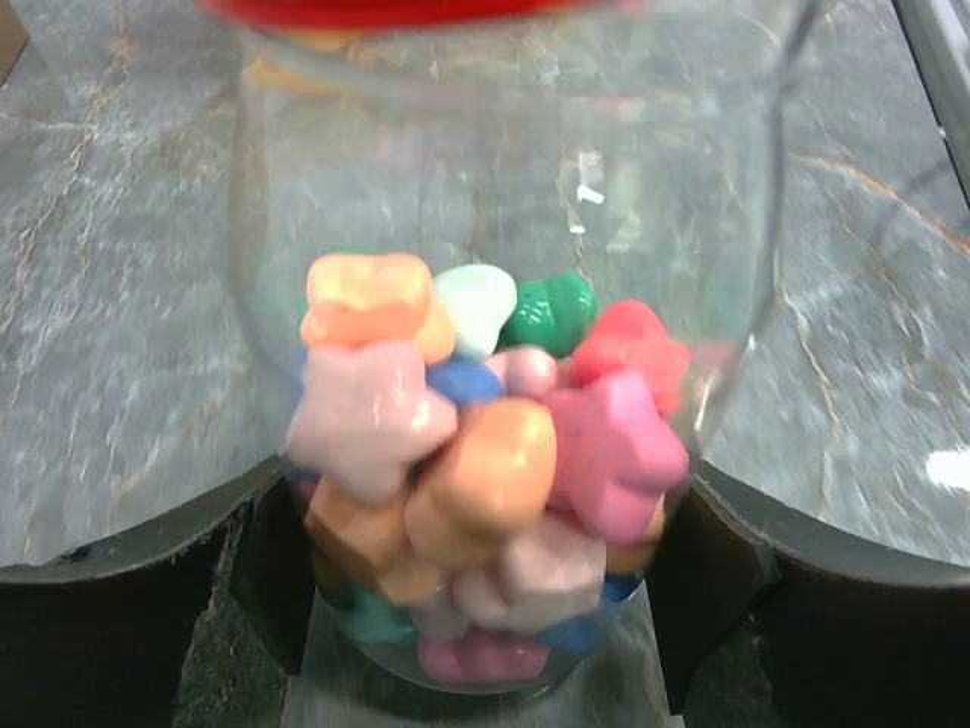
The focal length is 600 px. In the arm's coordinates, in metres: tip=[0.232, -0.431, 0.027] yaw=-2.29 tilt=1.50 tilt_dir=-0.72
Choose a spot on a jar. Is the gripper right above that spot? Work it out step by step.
Jar: at (503, 241)
Spot straight below the gripper: (487, 468)
Offset right in the image ~ 0.005 m
Offset up in the image ~ 0.085 m
Image right, in the arm's axes = (cos(yaw), sin(yaw)) = (cos(-2.29), sin(-2.29)) = (-0.659, -0.752)
Image up, in the arm's axes = (-sin(yaw), cos(yaw)) = (0.752, -0.659)
Move = offset right * image right + offset up * image up = 0.005 * (-0.659, -0.752) + 0.085 * (0.752, -0.659) = (0.061, -0.060) m
New position = tip + move = (0.232, -0.431) + (0.061, -0.060) = (0.293, -0.491) m
Distance to move = sqrt(0.061**2 + (-0.060)**2) = 0.086 m
Lined up (within 0.02 m)? 0.086 >= 0.02, so no
